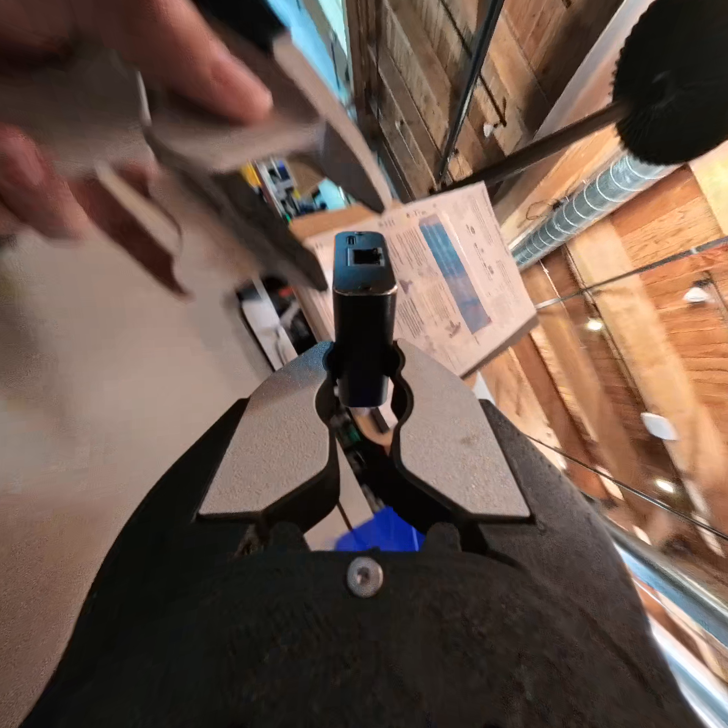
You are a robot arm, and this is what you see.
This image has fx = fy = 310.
Question: Where along the depth axis is the printed sheet at x=453, y=275, counting from the camera? Answer in a sentence.
Answer: Looking through the camera, the printed sheet at x=453, y=275 is about 51.3 cm away.

Question: What distance is the rod at x=561, y=140 from the camera at? Tell me briefly.
Answer: The depth of the rod at x=561, y=140 is 81.1 cm.

Question: What's the camera-distance offset of pixel x=669, y=582 beyond the small black switch box at x=364, y=315? Answer in a sentence.
Answer: The depth gap between the small black switch box at x=364, y=315 and the farther pixel x=669, y=582 is 314.2 cm.

Question: What is the distance between the camera and pixel x=4, y=137? Answer in a sentence.
Answer: From the viewpoint of this photo, pixel x=4, y=137 is 8.1 cm away.

Question: How far is the rod at x=561, y=140 to pixel x=327, y=264? Tell me briefly.
Answer: From the rod at x=561, y=140 to pixel x=327, y=264 it is 83.6 cm.

Question: What depth would a depth sensor at the camera report for pixel x=642, y=204? Tell me briefly.
Answer: The photo places pixel x=642, y=204 at a depth of 261.0 cm.

Question: Quick check: how far is the printed sheet at x=453, y=275 from the small black switch box at x=364, y=315? Answer in a sentence.
Answer: The distance separating the printed sheet at x=453, y=275 and the small black switch box at x=364, y=315 is roughly 45.7 cm.

Question: What's the camera depth reading for pixel x=327, y=264? Tell me briefly.
Answer: Looking through the camera, pixel x=327, y=264 is about 41.3 cm away.

